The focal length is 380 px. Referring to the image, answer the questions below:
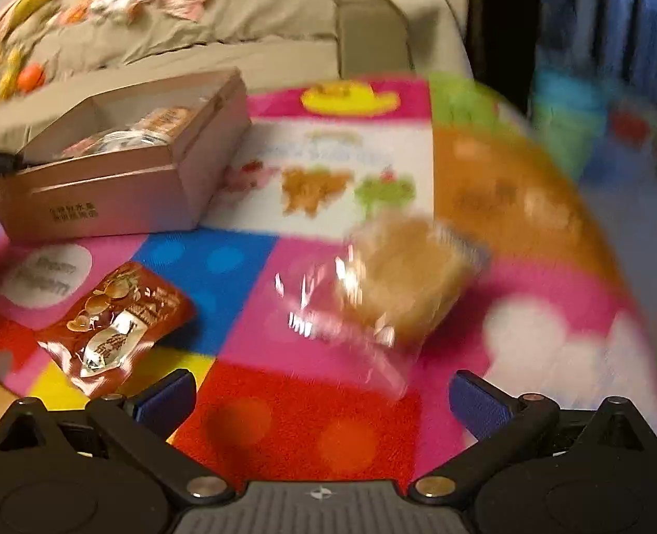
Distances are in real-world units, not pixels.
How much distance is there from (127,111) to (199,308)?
309 mm

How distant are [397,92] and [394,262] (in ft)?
1.19

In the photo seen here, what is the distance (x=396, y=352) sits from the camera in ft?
0.56

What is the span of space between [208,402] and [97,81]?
1.52 metres

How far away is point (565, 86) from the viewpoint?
1045 millimetres

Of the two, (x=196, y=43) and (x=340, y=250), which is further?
(x=196, y=43)

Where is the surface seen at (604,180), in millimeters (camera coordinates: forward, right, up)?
(1389, 1232, 397)

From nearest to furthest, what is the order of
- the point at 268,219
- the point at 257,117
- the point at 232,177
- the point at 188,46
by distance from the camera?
the point at 268,219
the point at 232,177
the point at 257,117
the point at 188,46

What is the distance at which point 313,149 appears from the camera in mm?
341

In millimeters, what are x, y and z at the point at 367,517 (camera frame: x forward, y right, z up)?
(48, 6, -36)

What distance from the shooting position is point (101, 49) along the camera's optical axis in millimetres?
1361

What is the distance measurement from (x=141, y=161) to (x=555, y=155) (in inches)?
57.44

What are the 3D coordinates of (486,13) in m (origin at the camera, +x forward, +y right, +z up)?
(0.894, 0.467, 0.746)

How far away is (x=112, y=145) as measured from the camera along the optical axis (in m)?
0.30

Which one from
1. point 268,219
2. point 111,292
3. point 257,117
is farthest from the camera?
point 257,117

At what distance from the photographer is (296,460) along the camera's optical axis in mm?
141

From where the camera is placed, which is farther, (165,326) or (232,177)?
(232,177)

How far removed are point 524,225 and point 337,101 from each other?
0.29 meters

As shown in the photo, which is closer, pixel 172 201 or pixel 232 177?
pixel 172 201

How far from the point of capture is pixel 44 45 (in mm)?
1360

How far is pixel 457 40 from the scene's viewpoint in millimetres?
667

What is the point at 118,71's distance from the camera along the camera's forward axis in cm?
120.0

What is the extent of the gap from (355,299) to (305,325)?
3.6 centimetres
